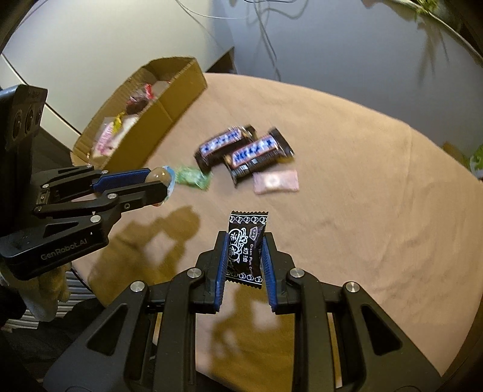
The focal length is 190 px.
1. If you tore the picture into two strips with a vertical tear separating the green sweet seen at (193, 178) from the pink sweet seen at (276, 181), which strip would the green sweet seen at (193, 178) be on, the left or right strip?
left
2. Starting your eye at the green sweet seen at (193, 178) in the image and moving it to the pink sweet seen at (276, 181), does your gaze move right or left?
right
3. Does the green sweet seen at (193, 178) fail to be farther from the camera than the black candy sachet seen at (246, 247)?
no
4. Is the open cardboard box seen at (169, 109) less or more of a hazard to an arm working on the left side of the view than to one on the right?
more
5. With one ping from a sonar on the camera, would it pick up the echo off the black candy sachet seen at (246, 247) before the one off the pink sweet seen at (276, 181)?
yes
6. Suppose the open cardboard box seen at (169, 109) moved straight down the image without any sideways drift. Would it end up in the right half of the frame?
no
